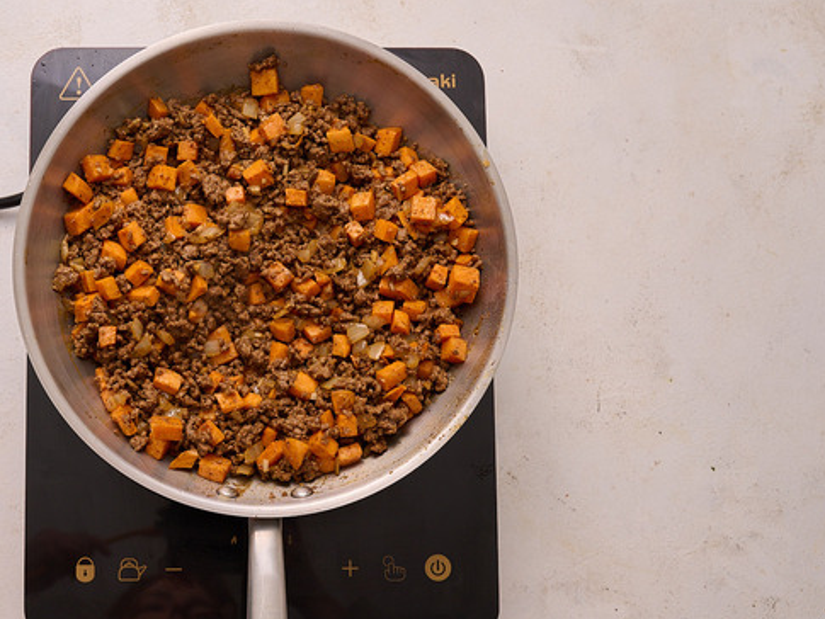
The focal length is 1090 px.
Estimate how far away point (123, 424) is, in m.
0.595
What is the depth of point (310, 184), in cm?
61.0
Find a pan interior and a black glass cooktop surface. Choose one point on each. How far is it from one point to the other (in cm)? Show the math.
Pan interior: at (216, 73), depth ~ 61.5 cm
Black glass cooktop surface: at (204, 553), depth ~ 65.8 cm
Offset in the image plane ~ 28.0 cm
Depth offset = 65.8 - 61.5 = 4.3 cm
Straight-line distance = sqrt(offset in the image plane**2 + depth offset**2) = sqrt(28.0**2 + 4.3**2) = 28.3 cm
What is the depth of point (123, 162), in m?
0.617
